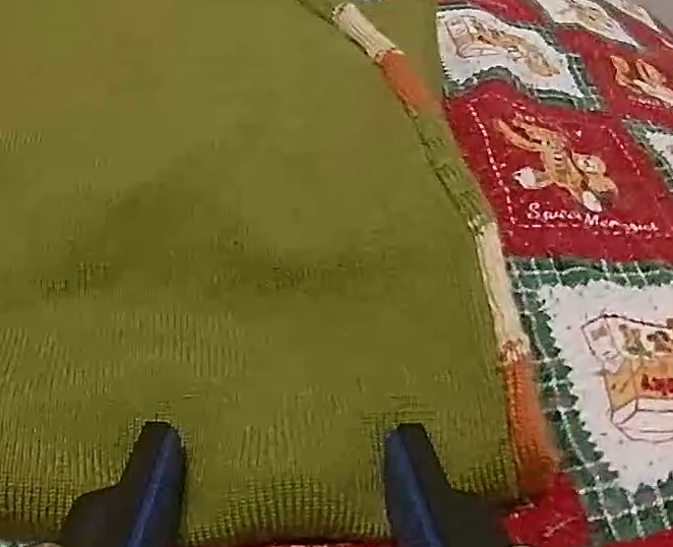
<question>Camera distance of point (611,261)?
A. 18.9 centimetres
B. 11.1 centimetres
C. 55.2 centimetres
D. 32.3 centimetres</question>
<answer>A. 18.9 centimetres</answer>
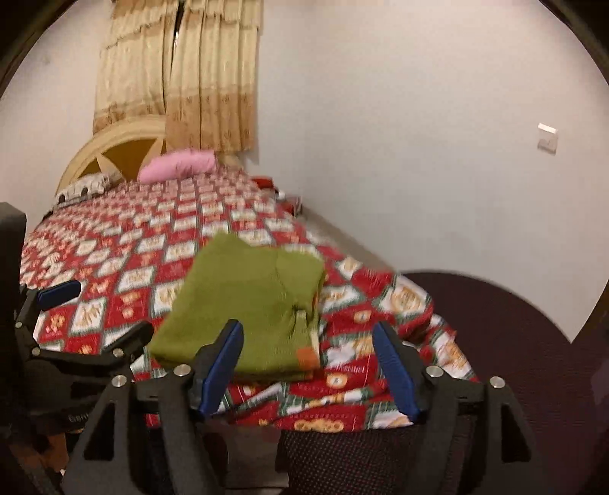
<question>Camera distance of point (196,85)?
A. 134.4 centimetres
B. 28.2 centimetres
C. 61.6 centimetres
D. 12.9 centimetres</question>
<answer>A. 134.4 centimetres</answer>
